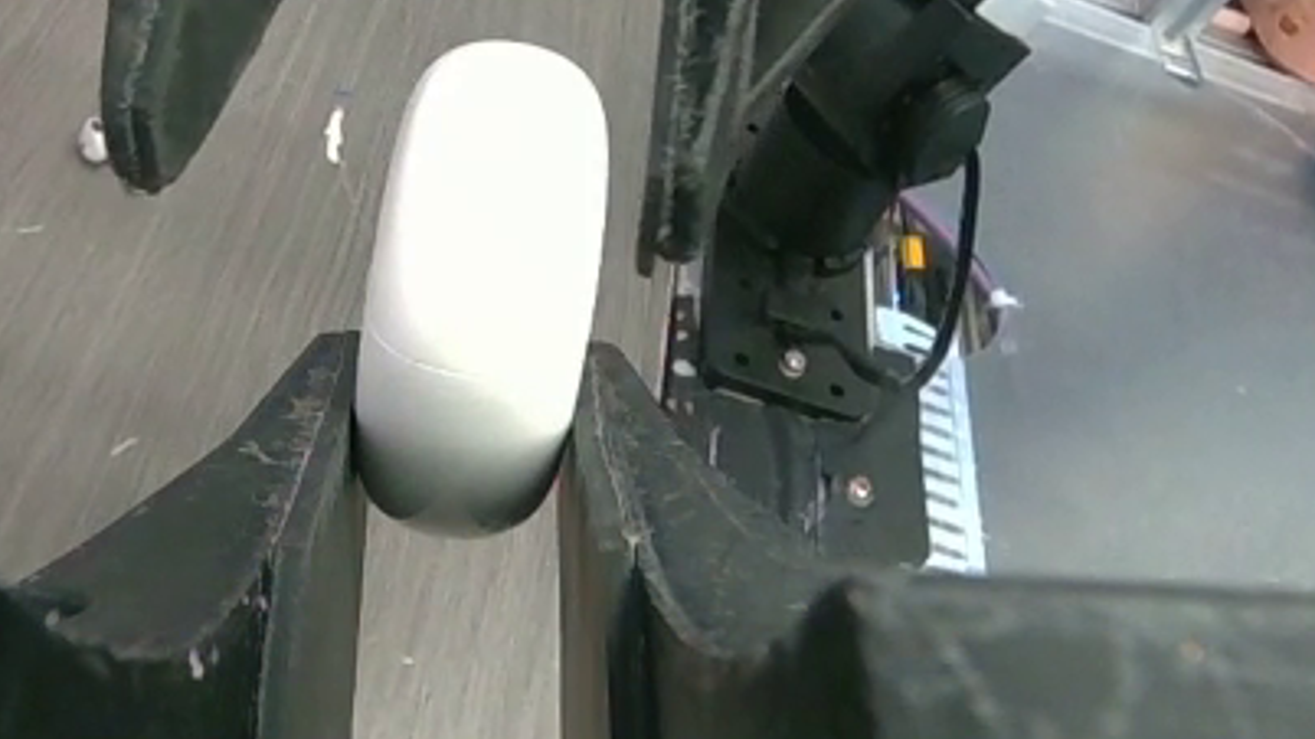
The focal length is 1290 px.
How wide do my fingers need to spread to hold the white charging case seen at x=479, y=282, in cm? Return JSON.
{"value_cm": 2.0}
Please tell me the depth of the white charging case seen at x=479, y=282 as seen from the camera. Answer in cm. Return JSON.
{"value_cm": 10.9}
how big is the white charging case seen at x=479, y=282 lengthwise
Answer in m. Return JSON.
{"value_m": 0.046}
